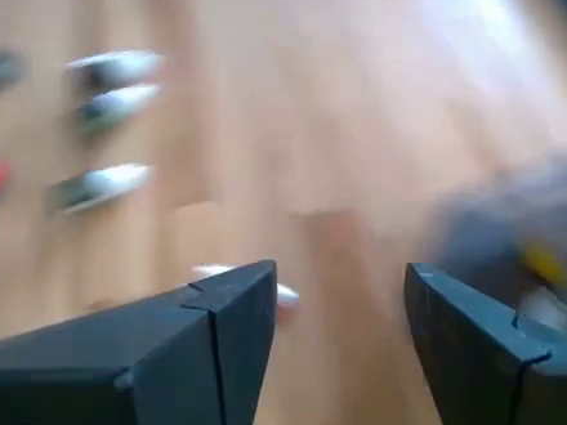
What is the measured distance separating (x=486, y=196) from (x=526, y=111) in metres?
0.086

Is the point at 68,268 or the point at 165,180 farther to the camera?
the point at 165,180

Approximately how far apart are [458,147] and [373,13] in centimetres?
14.0

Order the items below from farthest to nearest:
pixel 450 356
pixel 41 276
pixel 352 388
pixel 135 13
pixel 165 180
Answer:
pixel 135 13, pixel 165 180, pixel 41 276, pixel 352 388, pixel 450 356

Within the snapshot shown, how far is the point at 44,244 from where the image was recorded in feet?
0.795

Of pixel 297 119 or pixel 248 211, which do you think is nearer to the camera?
pixel 248 211

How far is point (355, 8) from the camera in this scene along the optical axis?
1.115 ft

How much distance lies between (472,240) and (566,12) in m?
0.254

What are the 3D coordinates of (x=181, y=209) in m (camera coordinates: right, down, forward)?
(-0.061, -0.002, 0.254)

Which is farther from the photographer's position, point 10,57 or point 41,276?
point 10,57

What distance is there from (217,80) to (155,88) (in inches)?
1.69

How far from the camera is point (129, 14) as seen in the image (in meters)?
0.327

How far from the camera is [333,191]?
0.863ft

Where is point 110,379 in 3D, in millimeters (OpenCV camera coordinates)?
(-15, 14, 36)

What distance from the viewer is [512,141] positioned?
285 mm

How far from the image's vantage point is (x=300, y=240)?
0.248 m

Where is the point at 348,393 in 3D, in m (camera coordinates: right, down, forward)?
(0.033, 0.092, 0.211)

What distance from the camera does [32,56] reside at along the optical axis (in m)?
0.304

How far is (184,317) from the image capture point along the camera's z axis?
6.2 cm

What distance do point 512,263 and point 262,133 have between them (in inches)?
6.96

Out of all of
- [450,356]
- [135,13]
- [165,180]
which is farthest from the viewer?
[135,13]

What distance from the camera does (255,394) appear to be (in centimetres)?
8.4

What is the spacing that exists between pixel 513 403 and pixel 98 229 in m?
0.235
